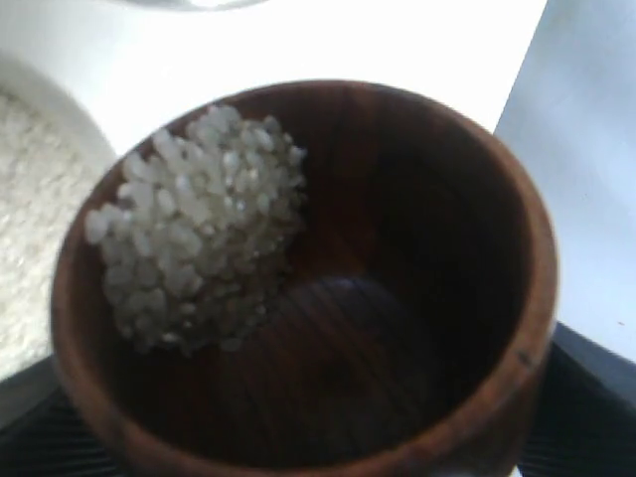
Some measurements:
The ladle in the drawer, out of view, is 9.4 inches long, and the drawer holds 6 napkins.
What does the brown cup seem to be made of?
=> The brown cup seems to be made of wood.
Please report the distance between the lens and the tilted wooden cup at (x=416, y=259). [meters]
=> approximately 0.12 meters
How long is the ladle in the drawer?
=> The ladle is 9.4 inches long.
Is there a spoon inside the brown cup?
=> No, there is no spoon inside the cup.
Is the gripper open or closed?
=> Closed around the cup
